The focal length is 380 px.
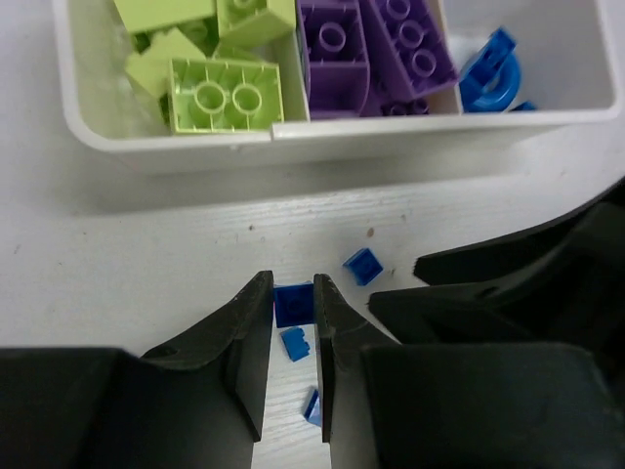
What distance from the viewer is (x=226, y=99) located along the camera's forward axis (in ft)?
0.530

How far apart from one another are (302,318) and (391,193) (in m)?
0.114

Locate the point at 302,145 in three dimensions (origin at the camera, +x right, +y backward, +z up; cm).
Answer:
(-0.5, -16.6, 4.1)

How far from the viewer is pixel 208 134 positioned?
0.157 m

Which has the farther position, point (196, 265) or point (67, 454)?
point (196, 265)

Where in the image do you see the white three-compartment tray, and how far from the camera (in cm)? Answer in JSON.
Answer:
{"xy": [322, 132], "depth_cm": 15.6}

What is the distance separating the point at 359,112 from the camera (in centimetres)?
19.5

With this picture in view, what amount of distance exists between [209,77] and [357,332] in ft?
0.427

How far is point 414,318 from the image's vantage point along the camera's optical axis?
16.5 centimetres

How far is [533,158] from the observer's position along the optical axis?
0.879ft

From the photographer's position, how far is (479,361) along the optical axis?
0.033m

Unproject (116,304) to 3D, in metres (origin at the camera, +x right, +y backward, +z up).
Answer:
(-0.097, -0.185, -0.031)

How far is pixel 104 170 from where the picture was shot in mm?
189

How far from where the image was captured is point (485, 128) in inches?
7.25

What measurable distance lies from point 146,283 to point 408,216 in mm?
153

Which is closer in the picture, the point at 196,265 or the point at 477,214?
the point at 196,265

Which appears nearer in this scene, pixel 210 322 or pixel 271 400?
pixel 210 322

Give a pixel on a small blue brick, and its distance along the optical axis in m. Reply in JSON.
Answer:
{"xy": [293, 302], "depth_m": 0.149}

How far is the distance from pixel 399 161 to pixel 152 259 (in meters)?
0.153
